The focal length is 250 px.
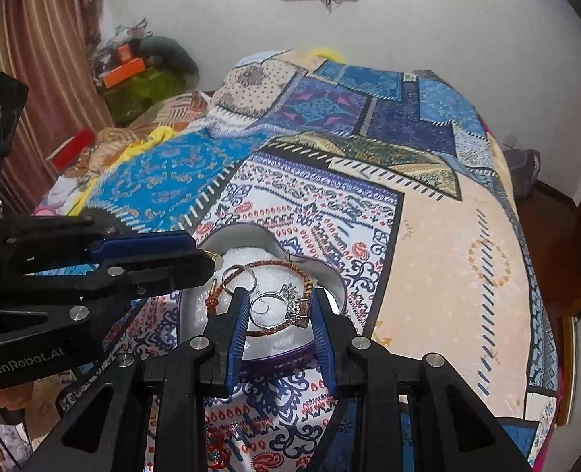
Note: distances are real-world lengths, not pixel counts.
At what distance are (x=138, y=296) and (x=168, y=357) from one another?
0.108ft

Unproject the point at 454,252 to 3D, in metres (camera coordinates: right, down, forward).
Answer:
(0.150, 0.015, 0.191)

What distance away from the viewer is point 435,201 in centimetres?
23.1

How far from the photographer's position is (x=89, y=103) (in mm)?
1141

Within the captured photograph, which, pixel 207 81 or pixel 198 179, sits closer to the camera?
pixel 198 179

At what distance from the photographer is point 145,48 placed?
100.5 centimetres

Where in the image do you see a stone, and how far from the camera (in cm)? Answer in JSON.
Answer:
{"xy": [302, 312], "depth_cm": 13.5}

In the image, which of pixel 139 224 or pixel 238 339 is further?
pixel 139 224

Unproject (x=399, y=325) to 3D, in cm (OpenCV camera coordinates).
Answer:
(7.7, 6.2, 15.4)

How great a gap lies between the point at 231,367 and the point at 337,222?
163mm

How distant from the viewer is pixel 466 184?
0.255 metres

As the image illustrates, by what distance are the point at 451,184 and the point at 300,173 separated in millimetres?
185

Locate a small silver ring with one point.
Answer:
(240, 277)

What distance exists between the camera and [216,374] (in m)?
0.066

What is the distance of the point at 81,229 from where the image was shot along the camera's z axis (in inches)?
3.76

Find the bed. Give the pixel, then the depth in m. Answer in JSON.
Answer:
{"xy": [230, 163], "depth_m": 0.267}

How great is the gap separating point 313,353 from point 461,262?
156mm

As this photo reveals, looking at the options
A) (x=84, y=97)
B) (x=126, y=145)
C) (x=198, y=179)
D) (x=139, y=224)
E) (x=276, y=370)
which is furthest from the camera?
(x=84, y=97)

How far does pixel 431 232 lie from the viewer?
0.670 feet

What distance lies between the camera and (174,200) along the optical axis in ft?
0.800
